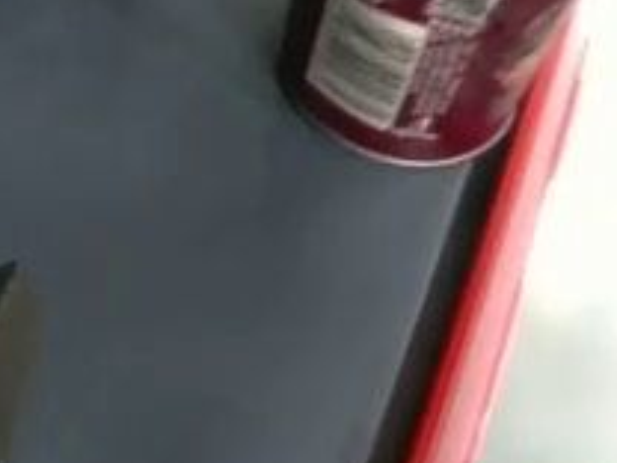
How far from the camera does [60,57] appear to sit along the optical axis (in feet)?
0.825

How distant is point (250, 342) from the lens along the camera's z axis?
214mm

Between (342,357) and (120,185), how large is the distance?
66 millimetres

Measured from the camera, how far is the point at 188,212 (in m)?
0.231

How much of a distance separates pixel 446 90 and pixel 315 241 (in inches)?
1.89

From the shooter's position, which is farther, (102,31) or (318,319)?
(102,31)

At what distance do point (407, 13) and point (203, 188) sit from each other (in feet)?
0.203

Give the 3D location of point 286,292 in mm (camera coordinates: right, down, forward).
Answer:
(-5, 15, 223)

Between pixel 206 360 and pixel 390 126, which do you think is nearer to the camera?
pixel 206 360

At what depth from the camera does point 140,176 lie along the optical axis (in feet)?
0.769

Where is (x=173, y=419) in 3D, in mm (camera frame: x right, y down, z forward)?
(-28, 39, 201)

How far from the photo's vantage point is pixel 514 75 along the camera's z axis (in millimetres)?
240

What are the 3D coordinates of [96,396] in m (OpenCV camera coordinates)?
(-0.044, 0.034, 0.201)

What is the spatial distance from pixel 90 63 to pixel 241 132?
42 mm

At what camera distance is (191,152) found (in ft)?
0.790

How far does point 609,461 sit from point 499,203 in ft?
3.356

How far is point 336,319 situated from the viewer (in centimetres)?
22.2

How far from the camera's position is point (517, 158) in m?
0.270

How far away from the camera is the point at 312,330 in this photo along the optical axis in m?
0.218

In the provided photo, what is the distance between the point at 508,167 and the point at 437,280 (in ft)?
0.150

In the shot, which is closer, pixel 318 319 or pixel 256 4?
pixel 318 319
